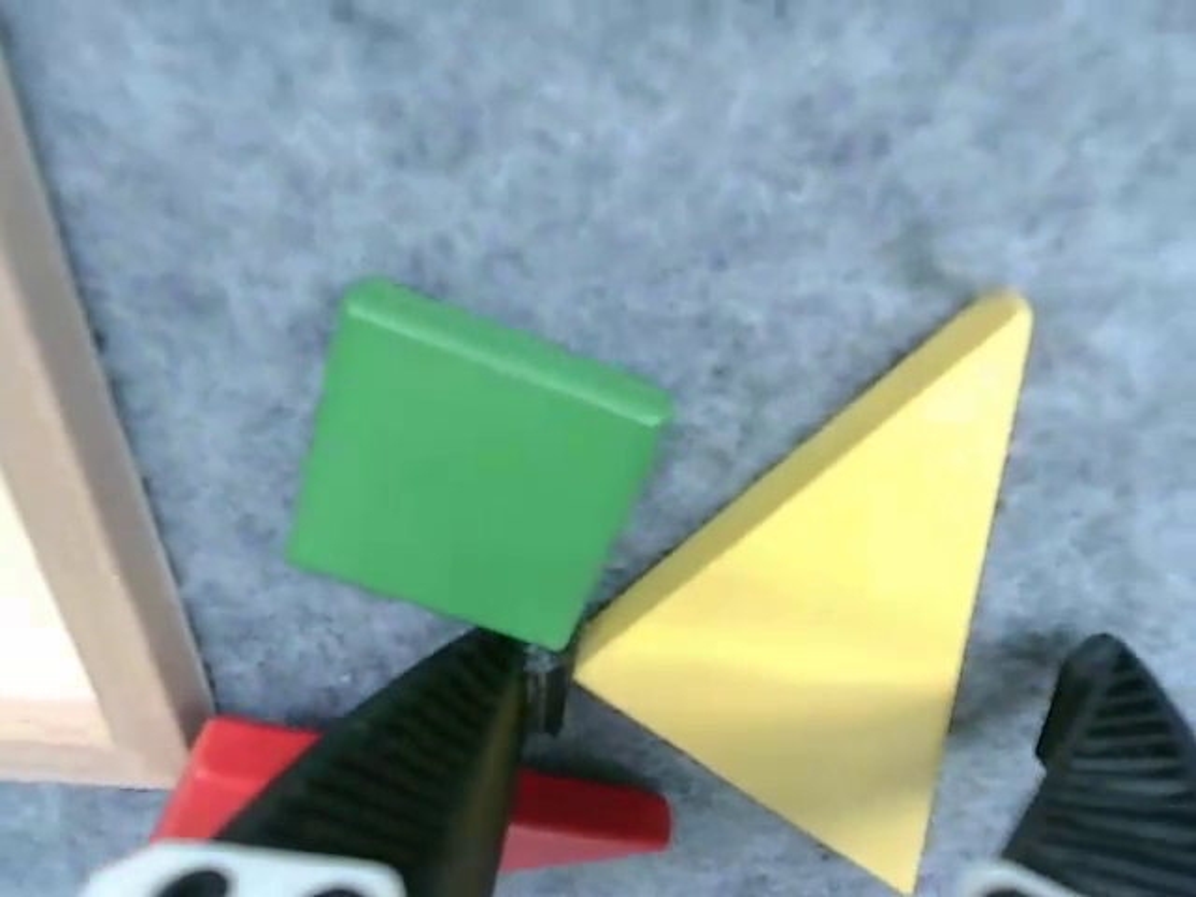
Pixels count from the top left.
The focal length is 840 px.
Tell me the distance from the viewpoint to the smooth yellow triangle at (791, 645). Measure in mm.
102mm
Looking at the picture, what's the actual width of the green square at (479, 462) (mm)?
34mm
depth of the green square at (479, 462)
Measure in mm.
89mm
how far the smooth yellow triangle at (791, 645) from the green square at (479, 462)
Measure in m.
0.04m
